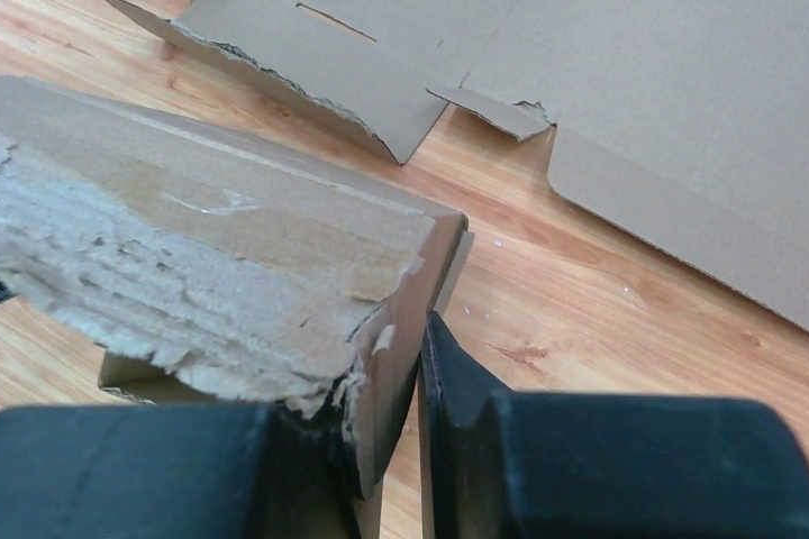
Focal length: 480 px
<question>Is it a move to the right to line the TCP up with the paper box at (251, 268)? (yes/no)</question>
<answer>no</answer>
